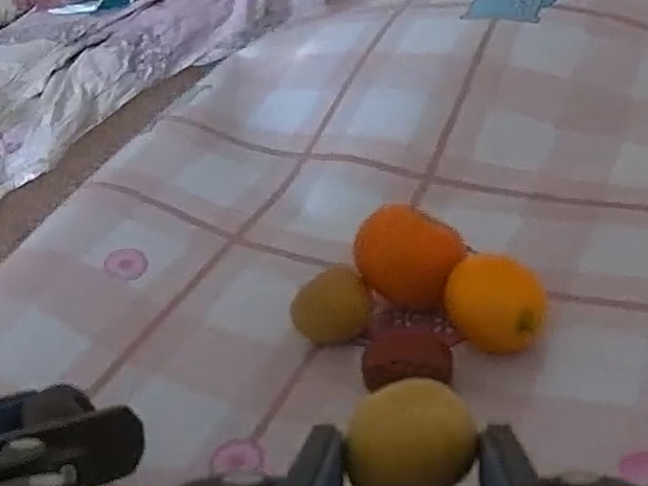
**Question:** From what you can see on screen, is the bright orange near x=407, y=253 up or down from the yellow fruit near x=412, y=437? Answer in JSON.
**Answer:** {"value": "up"}

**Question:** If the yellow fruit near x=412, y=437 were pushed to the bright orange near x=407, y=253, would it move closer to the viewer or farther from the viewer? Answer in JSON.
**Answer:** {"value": "farther"}

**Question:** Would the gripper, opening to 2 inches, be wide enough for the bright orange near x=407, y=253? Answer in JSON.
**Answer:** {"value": true}

